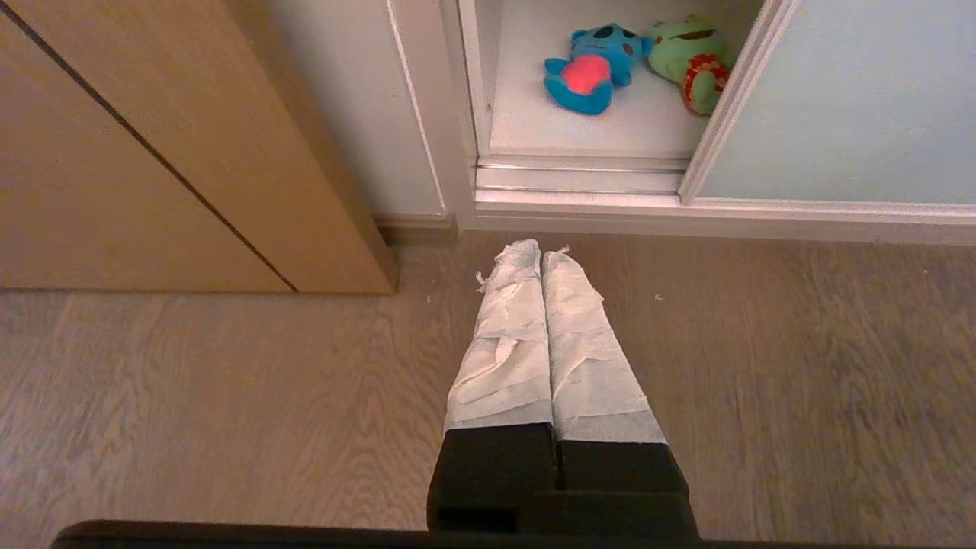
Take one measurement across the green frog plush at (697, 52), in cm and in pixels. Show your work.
True size ~ 10.5 cm
Edges: (670, 79), (718, 32)
Size in the image = sqrt((718 - 670)**2 + (79 - 32)**2) = 67 px
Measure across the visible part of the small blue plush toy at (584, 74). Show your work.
True size ~ 16.1 cm
Edges: (558, 103), (626, 30)
Size in the image = sqrt((626 - 558)**2 + (103 - 30)**2) = 100 px
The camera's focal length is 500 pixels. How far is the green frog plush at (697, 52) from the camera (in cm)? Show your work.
Distance = focal length * true size / size in the image = 500 * 10.5 / 67 = 78.4 cm
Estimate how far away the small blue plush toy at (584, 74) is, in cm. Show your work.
Distance = focal length * true size / size in the image = 500 * 16.1 / 100 = 80.5 cm
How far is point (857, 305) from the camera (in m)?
0.763
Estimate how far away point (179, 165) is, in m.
0.495
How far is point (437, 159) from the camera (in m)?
0.682
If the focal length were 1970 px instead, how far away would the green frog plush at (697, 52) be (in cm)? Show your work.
Distance = focal length * true size / size in the image = 1970 * 10.5 / 67 = 308.7 cm
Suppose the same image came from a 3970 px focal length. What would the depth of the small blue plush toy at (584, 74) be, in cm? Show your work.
Distance = focal length * true size / size in the image = 3970 * 16.1 / 100 = 639.2 cm
